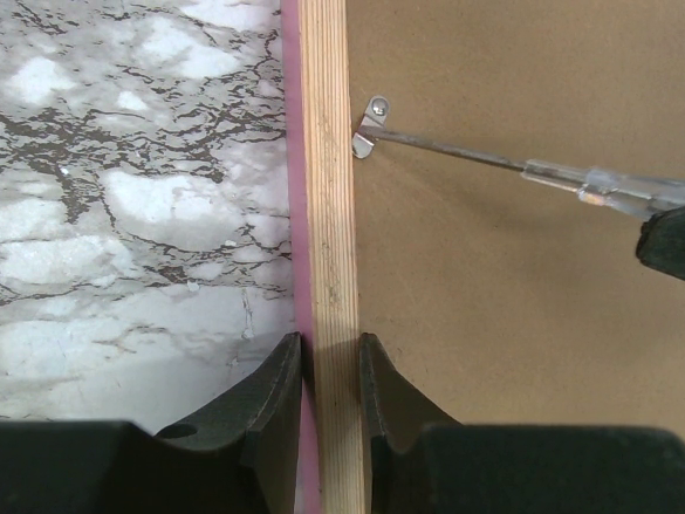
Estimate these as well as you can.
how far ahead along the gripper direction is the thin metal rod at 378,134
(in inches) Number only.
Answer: 2.2
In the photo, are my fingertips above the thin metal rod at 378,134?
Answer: no
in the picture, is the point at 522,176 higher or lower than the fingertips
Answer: higher
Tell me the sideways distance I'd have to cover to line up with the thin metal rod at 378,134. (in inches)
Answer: 0.6 right
